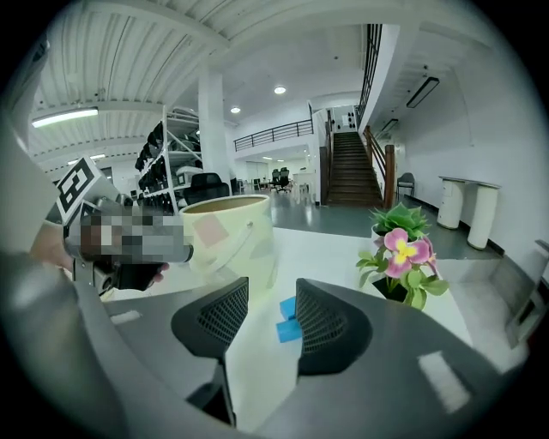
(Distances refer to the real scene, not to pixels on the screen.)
spatial distance pixel 294,295 to pixel 253,215: 18 cm.
depth reading for pixel 161,289: 24 cm.
pixel 253,215 compared to pixel 161,283, nearer: Pixel 253,215.
depth of pixel 303,164: 509 cm.
est. distance pixel 274,160 to pixel 161,289: 603 cm.
